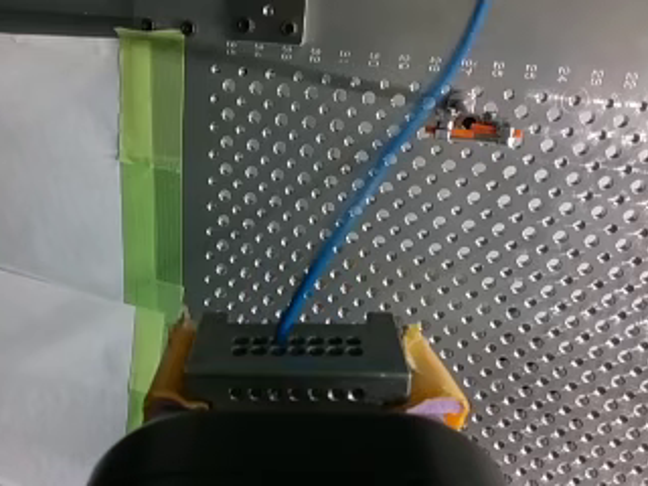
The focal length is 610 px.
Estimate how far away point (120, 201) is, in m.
0.481
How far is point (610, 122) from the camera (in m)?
0.390
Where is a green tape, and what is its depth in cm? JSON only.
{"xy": [152, 49], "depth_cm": 43.8}
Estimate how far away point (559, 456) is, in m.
0.469
